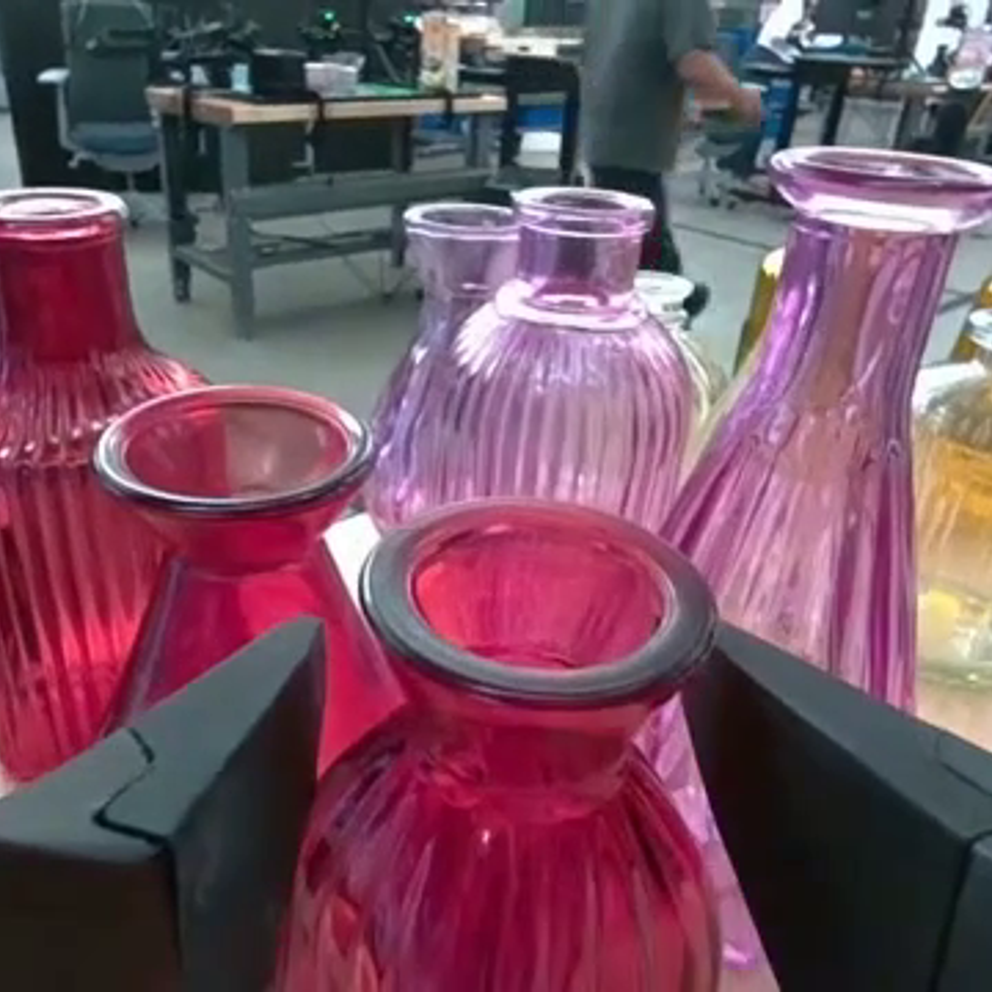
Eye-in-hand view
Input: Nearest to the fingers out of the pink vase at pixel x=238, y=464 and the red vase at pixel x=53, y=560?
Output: the pink vase
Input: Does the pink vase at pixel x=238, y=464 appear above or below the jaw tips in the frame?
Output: above
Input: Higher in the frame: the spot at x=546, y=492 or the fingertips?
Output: the spot at x=546, y=492
